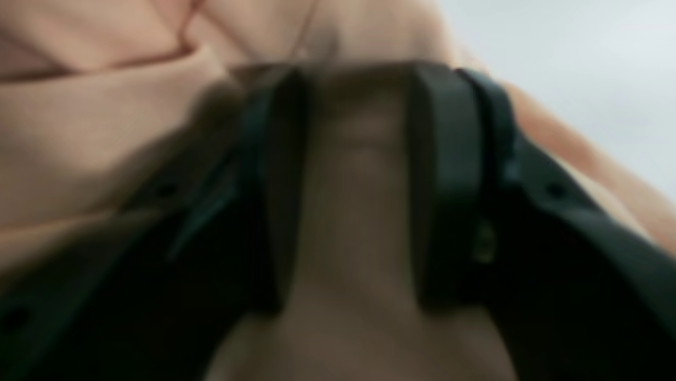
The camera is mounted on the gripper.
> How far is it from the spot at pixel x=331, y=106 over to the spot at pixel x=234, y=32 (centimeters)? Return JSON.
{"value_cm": 2.4}
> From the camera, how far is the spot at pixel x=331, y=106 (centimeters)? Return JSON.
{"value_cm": 11.3}
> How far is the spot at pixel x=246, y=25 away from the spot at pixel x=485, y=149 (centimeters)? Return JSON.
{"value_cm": 5.4}
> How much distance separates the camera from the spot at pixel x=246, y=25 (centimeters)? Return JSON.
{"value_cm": 10.8}
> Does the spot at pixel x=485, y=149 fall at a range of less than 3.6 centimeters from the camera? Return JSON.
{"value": false}
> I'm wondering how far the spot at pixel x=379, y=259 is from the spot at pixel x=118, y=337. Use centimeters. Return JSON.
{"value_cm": 5.6}
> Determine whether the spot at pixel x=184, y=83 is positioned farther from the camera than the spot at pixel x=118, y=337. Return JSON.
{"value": true}
